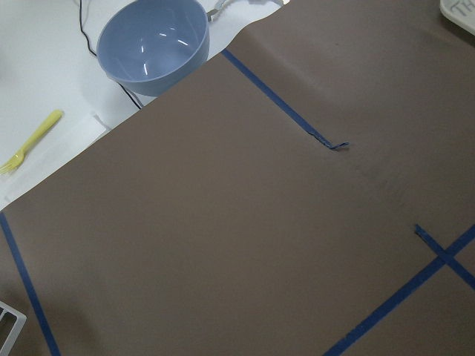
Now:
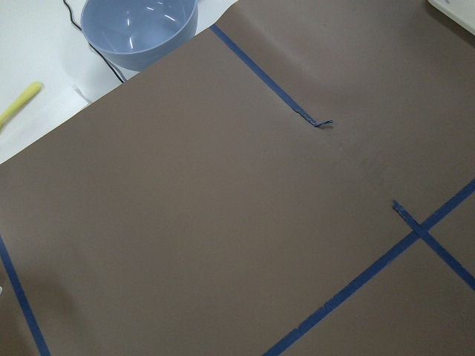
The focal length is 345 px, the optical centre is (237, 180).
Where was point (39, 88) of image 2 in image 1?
[60, 116]
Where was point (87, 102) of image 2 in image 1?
[106, 128]
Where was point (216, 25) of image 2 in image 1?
[227, 50]
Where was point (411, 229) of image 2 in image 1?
[436, 255]
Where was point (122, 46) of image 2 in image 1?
[137, 73]
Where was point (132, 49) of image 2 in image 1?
[147, 76]
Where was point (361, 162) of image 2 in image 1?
[379, 184]
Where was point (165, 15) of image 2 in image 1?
[178, 40]
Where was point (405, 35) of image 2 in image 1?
[421, 51]
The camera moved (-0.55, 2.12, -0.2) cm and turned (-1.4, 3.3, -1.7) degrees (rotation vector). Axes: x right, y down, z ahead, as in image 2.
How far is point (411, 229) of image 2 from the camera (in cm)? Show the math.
Same point in image 1: (436, 255)
Lens distortion: small
Without the rotation = (436, 255) rotated by (1.4, -3.3, 1.7) degrees = (407, 249)
Shift in y = 249 - 229 = 20 px
Pixels from centre = 249 - 180 = 69 px
Depth = (focal length * move down - pixels from centre * move ahead) / shift = (345 * 2.12 - 69 * (-0.2)) / 20 = (731.4 - (-13.8)) / 20 = 745.2 / 20 = 37.3 cm
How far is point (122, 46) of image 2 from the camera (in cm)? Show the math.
Same point in image 1: (137, 73)
Lens distortion: small
Without the rotation = (137, 73) rotated by (1.4, -3.3, 1.7) degrees = (118, 58)
Shift in y = 58 - 46 = 12 px
Pixels from centre = 58 - 180 = -122 px
Depth = (focal length * move down - pixels from centre * move ahead) / shift = (345 * 2.12 - (-122) * (-0.2)) / 12 = (731.4 - 24.4) / 12 = 707 / 12 = 58.9 cm
